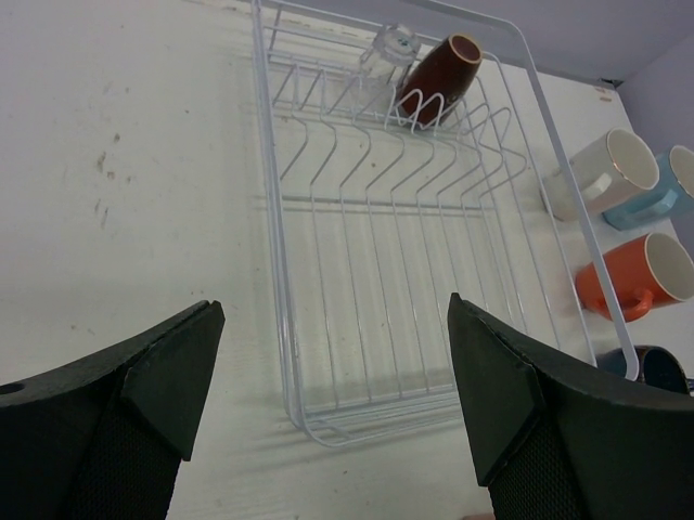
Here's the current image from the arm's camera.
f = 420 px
Compared with panning left, does panning the camera right carry more or less chance of the orange cup seen at (648, 268) blocking the middle of the view? More.
Suppose the image is rotated so its left edge becomes the top edge. Would the orange cup seen at (648, 268) be below or above the dark brown cup seen at (447, 70)? Below.
